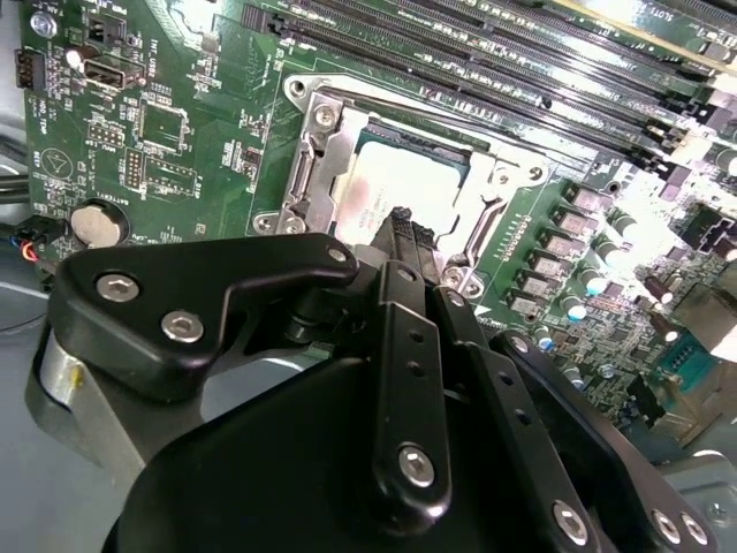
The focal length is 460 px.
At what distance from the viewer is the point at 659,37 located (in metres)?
0.15

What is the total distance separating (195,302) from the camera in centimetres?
7.8

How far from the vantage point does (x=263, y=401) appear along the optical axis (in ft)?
0.24

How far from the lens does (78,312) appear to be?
0.07 meters

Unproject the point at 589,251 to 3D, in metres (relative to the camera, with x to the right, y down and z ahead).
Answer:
(0.094, -0.009, 0.192)

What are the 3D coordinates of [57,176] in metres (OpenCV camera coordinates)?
(-0.125, -0.039, 0.183)

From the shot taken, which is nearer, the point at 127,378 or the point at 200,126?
the point at 127,378

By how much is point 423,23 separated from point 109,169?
0.13 metres

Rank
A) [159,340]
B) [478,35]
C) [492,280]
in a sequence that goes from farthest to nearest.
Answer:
1. [492,280]
2. [478,35]
3. [159,340]

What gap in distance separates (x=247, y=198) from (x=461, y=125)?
0.288 ft

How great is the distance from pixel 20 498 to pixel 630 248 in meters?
0.24

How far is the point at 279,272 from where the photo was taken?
0.10 metres

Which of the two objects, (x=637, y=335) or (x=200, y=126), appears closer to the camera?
(x=200, y=126)

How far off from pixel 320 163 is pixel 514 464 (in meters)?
0.13

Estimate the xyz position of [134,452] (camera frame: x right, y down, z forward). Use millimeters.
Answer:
(-32, 25, 63)

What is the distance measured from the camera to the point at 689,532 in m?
0.08

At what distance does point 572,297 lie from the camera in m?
0.20

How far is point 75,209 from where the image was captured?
0.18 m

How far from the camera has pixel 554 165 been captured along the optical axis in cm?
17.3

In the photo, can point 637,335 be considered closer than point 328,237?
No

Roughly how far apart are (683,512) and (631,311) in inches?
5.45

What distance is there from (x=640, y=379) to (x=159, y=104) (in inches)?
9.70

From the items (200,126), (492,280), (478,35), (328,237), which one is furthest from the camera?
(492,280)
